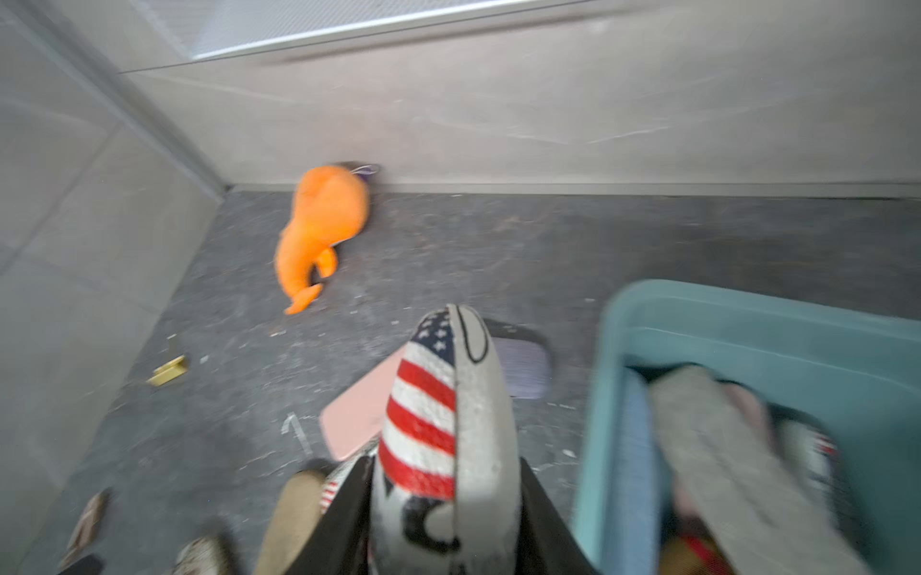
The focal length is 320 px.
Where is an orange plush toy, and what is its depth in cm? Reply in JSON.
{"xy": [331, 194], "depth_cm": 49.0}
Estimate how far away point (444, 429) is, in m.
0.066
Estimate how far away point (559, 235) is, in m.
0.469
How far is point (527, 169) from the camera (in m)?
0.511
